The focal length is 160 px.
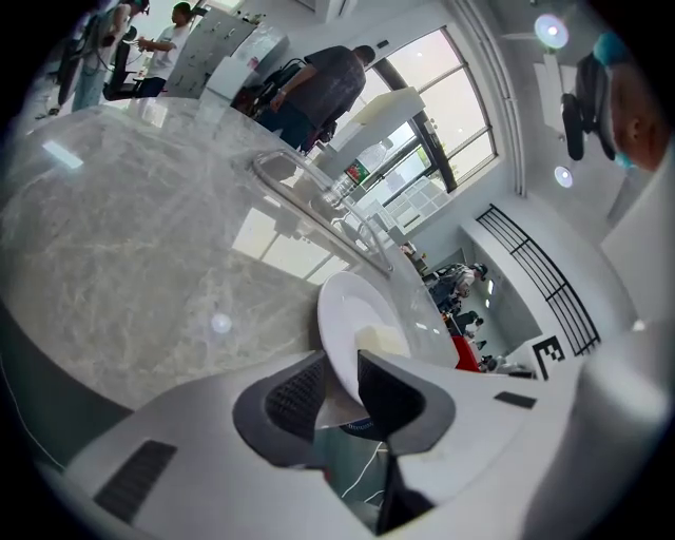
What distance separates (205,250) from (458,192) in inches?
193.57

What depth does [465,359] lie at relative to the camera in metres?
0.968

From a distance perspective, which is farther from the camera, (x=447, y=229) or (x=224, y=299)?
(x=447, y=229)

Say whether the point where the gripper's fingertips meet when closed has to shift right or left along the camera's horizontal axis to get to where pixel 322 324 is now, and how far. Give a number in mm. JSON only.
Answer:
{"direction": "left", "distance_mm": 21}

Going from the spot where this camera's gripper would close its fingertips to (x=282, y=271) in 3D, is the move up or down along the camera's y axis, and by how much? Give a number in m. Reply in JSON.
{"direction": "up", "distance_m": 0.052}

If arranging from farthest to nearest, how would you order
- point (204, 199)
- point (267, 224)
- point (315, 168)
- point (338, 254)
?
point (315, 168) → point (338, 254) → point (267, 224) → point (204, 199)

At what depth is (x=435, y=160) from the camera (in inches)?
114.83

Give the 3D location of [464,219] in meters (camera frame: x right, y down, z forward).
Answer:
(3.630, -1.457, 3.812)

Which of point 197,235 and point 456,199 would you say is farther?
point 456,199

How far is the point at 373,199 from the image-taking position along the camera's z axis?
3.499m

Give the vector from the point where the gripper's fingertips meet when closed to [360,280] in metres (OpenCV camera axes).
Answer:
(0.018, -0.041, 0.089)

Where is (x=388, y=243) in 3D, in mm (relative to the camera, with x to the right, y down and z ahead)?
(212, -116, 664)

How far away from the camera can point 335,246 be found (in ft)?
0.787

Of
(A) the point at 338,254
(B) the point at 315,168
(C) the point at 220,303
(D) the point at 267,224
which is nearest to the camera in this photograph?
(C) the point at 220,303

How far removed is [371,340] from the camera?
0.455 ft

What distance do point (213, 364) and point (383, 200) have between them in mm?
4053

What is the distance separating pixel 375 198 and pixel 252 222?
3641mm

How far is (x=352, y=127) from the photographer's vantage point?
1.525 meters

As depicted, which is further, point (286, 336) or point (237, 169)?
point (237, 169)

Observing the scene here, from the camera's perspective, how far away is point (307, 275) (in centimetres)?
15.1

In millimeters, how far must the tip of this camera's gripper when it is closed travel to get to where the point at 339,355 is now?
17

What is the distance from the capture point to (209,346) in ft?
0.203

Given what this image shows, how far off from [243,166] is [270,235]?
131mm

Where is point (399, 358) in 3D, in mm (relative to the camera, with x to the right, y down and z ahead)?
(36, 54, 87)

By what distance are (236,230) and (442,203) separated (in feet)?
10.913

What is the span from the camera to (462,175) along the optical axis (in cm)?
325.4

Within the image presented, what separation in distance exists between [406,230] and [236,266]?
3.186m
